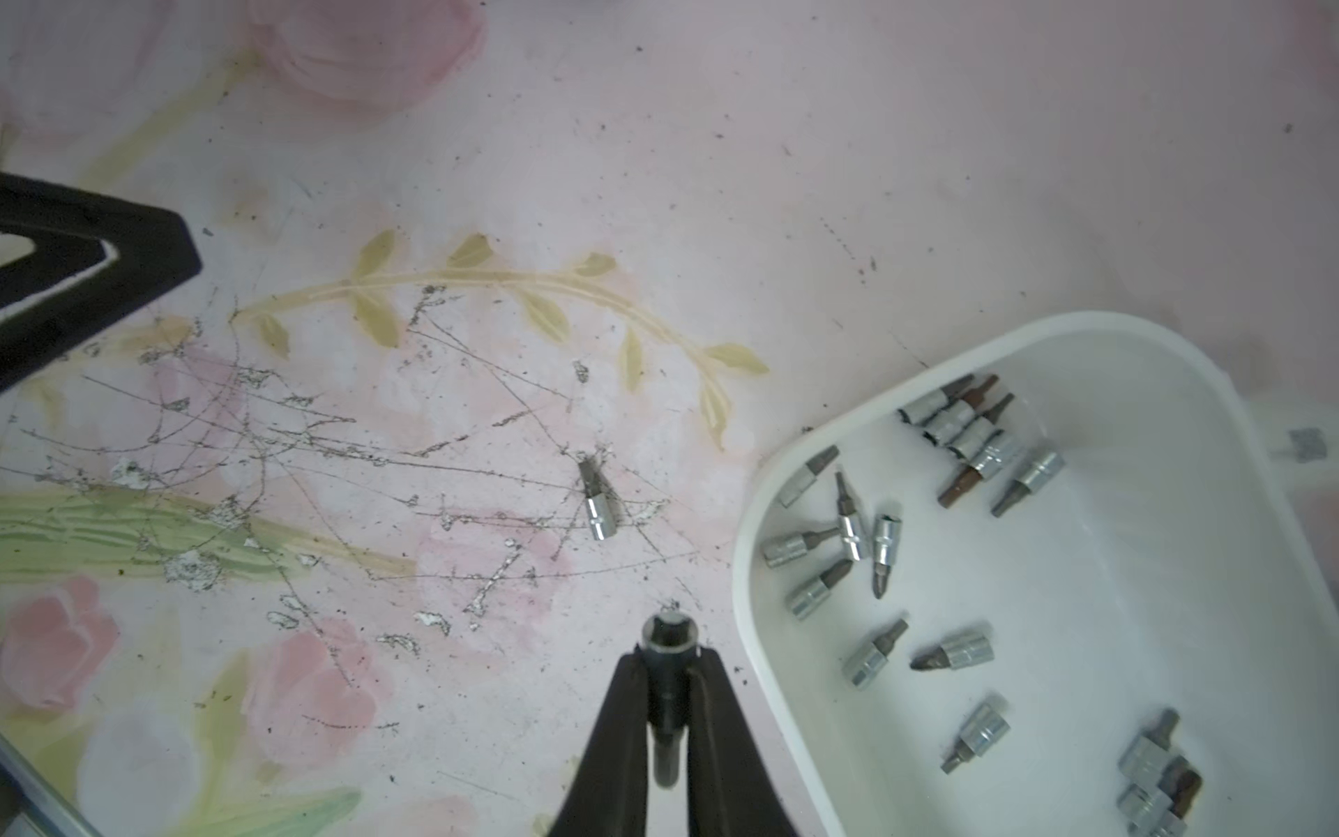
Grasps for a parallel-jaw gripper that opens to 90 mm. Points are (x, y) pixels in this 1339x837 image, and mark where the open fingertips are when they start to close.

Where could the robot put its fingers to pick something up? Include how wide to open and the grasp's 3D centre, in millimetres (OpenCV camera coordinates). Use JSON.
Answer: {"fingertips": [[559, 520], [636, 485]], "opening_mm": 38, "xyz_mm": [-30, 40, 213]}

